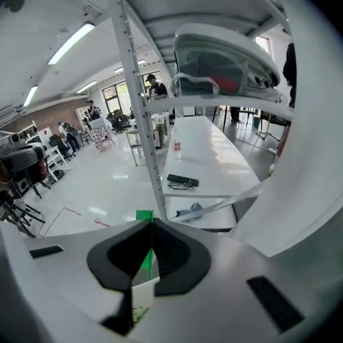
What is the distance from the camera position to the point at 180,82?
24.3 cm

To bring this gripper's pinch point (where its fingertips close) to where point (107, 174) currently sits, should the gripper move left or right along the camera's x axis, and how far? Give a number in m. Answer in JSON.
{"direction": "left", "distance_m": 1.231}

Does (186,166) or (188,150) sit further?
(188,150)

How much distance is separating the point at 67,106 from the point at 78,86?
115.1 cm

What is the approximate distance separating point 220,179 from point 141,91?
23.19 inches

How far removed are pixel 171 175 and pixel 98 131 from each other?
2911 mm

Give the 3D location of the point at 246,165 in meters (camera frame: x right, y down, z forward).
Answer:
(0.557, -0.044, 0.686)

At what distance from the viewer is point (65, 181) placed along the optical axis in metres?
1.57

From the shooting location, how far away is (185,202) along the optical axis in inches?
37.33

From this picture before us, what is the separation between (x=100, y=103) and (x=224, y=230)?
5711 mm

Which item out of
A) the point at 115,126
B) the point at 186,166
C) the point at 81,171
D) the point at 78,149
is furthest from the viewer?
the point at 115,126

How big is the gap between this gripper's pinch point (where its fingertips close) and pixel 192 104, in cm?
27.4

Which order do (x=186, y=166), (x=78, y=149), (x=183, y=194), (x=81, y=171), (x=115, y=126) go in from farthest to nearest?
(x=115, y=126) → (x=78, y=149) → (x=81, y=171) → (x=186, y=166) → (x=183, y=194)

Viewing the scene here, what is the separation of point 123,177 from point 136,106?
63.90 inches

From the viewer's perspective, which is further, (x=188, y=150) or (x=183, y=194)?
(x=188, y=150)

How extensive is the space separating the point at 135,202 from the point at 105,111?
4.66 metres

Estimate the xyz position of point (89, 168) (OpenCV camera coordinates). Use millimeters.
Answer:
(-1932, -64, 1920)

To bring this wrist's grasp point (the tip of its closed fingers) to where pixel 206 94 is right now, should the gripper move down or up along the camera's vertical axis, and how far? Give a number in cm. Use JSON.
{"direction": "up", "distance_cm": 25.4}

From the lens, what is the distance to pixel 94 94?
9.861 feet

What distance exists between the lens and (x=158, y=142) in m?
2.28

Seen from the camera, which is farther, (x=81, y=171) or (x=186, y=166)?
(x=81, y=171)

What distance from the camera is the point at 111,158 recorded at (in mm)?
2182

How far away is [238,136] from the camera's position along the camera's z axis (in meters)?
2.27

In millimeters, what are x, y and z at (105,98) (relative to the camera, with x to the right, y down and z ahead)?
(-2804, -3299, 3260)

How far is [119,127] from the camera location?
3.93 meters

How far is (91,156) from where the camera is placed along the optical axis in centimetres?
245.1

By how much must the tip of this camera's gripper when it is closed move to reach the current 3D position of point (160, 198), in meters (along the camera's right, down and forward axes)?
(-0.027, 0.078, 0.375)
